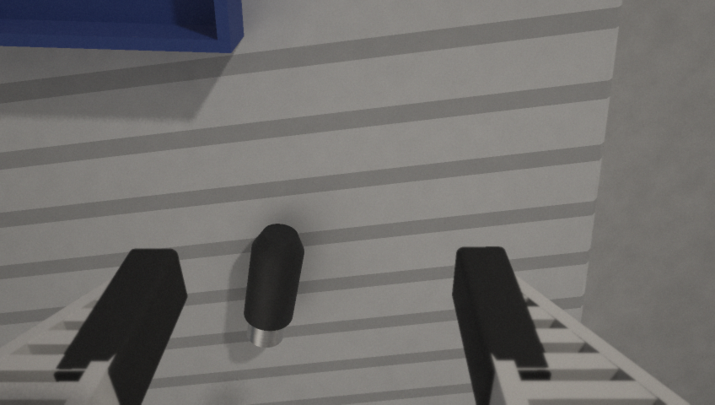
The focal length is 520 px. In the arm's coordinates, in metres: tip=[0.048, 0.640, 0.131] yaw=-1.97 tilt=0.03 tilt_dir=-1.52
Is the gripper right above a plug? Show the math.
Plug: at (272, 283)
Where the gripper would land: (329, 122)
Offset right in the picture: about -0.022 m
Offset up in the picture: about -0.055 m
Picture right, in the arm's axes = (cos(yaw), sin(yaw)) = (cos(-1.97), sin(-1.97)) = (-0.389, -0.921)
Picture up, in the arm's axes = (-sin(yaw), cos(yaw)) = (0.921, -0.389)
Move = offset right * picture right + offset up * picture up = -0.022 * (-0.389, -0.921) + (-0.055) * (0.921, -0.389) = (-0.042, 0.042) m
New position = tip + move = (0.048, 0.640) + (-0.042, 0.042) = (0.006, 0.682) m
Distance to move = sqrt((-0.042)^2 + 0.042^2) = 0.059 m
Lined up (within 0.02 m)? 0.059 >= 0.02, so no
